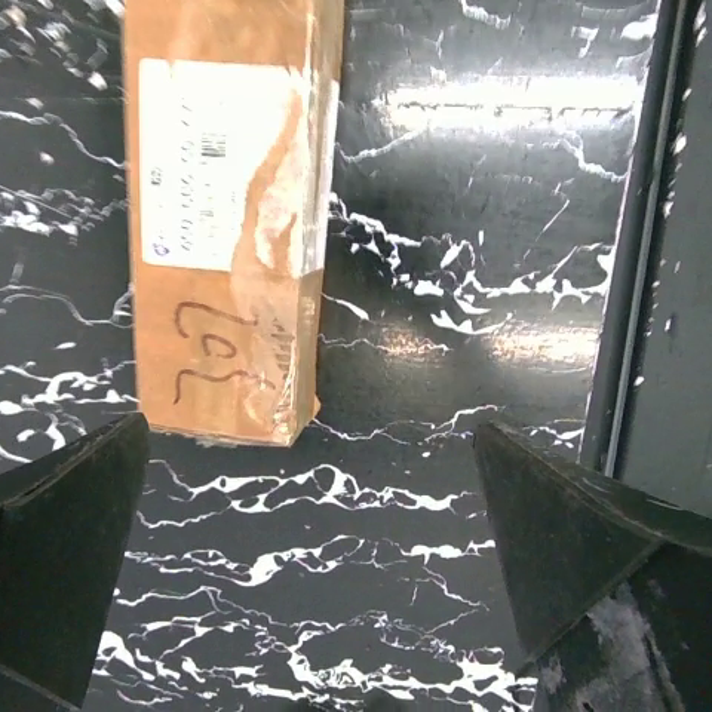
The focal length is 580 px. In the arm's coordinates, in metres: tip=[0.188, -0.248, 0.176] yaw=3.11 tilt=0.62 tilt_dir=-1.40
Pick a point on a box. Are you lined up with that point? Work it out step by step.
Box: at (230, 77)
Going straight down, the gripper lands at: (356, 318)
Offset right in the image ≈ -0.044 m
Offset up in the image ≈ 0.103 m
Image right, in the arm's axes = (cos(yaw), sin(yaw)) = (cos(3.11), sin(3.11)) = (-1.000, 0.032)
Image up, in the arm's axes = (-sin(yaw), cos(yaw)) = (-0.032, -1.000)
Move = offset right · image right + offset up · image up = -0.044 · (-1.000, 0.032) + 0.103 · (-0.032, -1.000) = (0.041, -0.104) m
New position = tip + move = (0.188, -0.248) + (0.041, -0.104) = (0.229, -0.352) m
Distance to move = √(0.041² + (-0.104)²) = 0.112 m
Lined up (within 0.02 m)? 0.112 ≥ 0.02, so no
